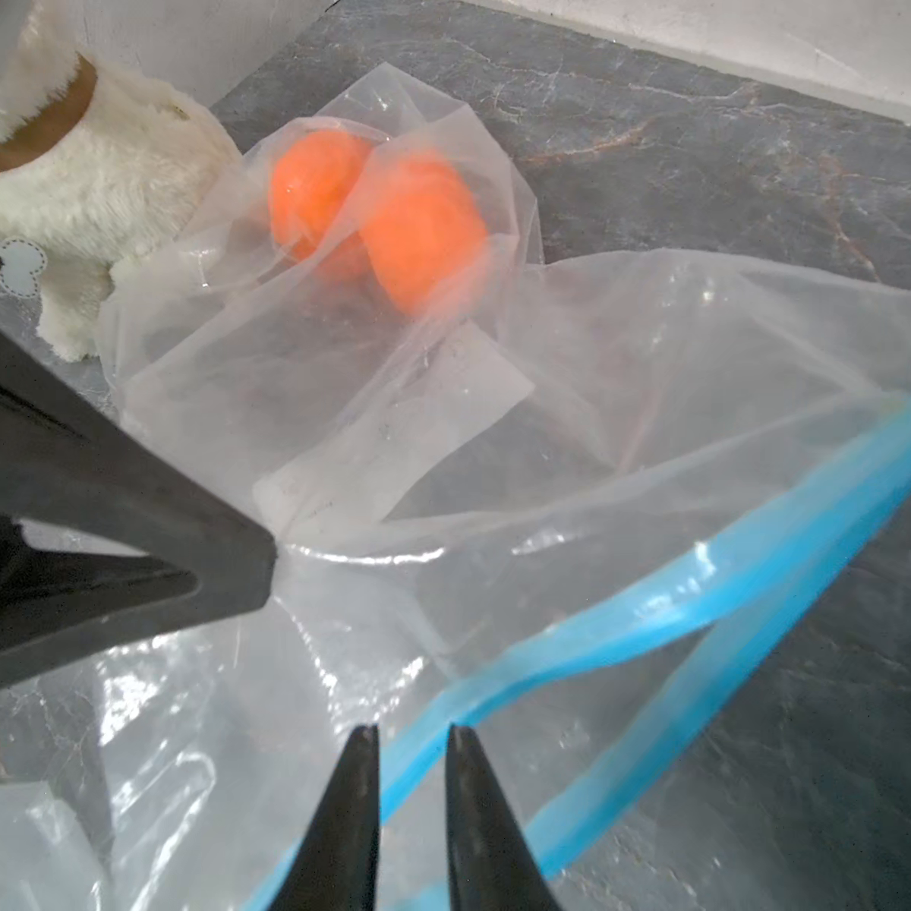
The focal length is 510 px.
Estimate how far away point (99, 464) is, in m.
0.09
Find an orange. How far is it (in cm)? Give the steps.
Position in the image: (421, 232)
Edge pixels: (370, 262), (472, 194)
Apparent size = √((472 − 370)² + (262 − 194)²) = 123 px
Actual size ≈ 6.3 cm
Distance = focal length × actual size ÷ apparent size = 510 × 6.3 ÷ 123 = 26.1 cm
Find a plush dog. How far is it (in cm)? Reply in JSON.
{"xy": [86, 156], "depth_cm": 25.0}
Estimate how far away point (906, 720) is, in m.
0.16
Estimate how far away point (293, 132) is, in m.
0.28
